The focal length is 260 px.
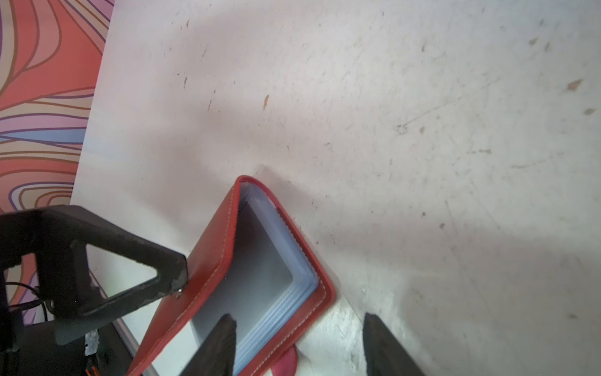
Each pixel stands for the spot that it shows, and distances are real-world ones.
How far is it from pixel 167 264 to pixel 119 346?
19.5 cm

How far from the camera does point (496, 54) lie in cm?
10.0

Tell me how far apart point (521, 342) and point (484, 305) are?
0.50 inches

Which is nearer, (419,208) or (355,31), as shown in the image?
(419,208)

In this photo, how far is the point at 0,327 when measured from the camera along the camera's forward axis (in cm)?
12.6

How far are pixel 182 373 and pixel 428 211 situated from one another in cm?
9.9

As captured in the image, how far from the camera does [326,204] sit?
13.7 cm

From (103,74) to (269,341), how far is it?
0.501 m

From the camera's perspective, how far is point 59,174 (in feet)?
1.539

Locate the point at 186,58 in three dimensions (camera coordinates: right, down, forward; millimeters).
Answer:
(-115, -122, 253)

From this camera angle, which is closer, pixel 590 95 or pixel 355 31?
pixel 590 95

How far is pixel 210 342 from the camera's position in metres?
0.078

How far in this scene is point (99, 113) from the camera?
1.338 ft

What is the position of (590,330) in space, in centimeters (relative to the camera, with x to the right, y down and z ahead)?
(8.5, 3.9, 7.9)

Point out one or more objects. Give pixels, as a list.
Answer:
- clear sleeves [261, 291]

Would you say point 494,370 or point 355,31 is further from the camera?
point 355,31

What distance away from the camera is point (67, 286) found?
0.432 feet

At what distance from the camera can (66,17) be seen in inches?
17.12
